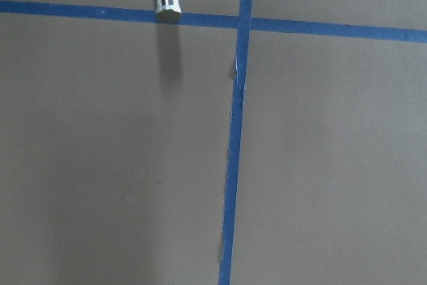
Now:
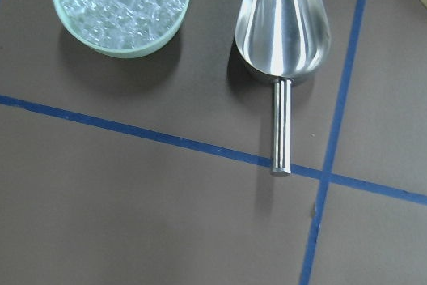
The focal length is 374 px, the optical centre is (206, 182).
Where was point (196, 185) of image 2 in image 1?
[83, 62]
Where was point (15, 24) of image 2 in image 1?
out of view
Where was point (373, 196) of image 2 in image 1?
[307, 38]
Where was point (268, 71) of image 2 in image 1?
out of view
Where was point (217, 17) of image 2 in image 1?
out of view
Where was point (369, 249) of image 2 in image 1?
[310, 107]
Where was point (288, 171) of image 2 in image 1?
[177, 9]
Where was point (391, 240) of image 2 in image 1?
[335, 90]
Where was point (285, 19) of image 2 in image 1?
out of view
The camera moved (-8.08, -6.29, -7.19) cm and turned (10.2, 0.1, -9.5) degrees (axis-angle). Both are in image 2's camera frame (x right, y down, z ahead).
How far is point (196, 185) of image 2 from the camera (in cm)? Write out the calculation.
In image 1: (83, 62)
Lens distortion: small
With the camera's turn undone = (83, 62) rotated by (-10.2, -0.1, 9.5) degrees = (103, 114)
Parallax in x = 103 - 196 = -93 px
Pixels from centre = 103 - 206 = -103 px
Depth = (focal length × move right - pixels from centre × move ahead) / parallax = (374 × (-8.08) - (-103) × (-7.19)) / (-93) = (-3021.92 - 740.57) / (-93) = -3762.49 / (-93) = 40.5 cm
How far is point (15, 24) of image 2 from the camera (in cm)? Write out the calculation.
In image 1: out of view, so can't triangulate
Depth by eye ≈ 41.7 cm
